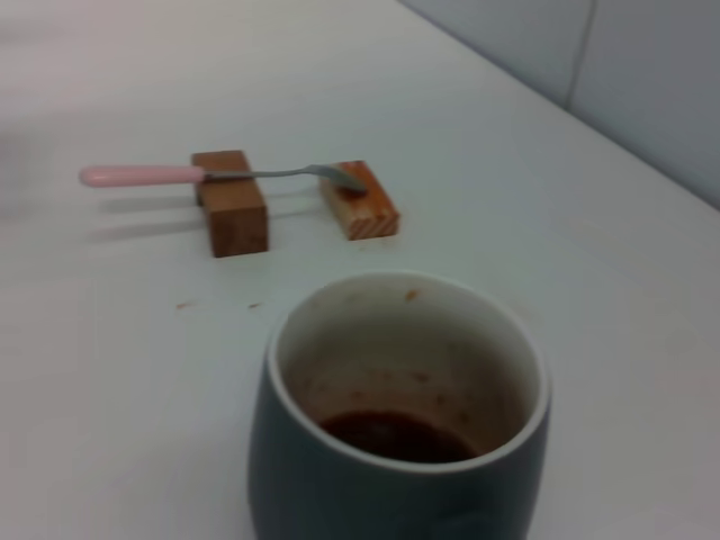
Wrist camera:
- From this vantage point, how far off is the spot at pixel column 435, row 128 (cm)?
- ~50.2 centimeters
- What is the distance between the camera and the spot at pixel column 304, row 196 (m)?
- ~0.415 meters
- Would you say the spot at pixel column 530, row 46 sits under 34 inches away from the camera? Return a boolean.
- true
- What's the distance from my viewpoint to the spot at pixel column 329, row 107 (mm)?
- ~515 millimeters
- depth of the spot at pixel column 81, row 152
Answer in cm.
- ~43.0 centimeters
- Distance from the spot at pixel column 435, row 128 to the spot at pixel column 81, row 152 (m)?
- ~0.242 meters
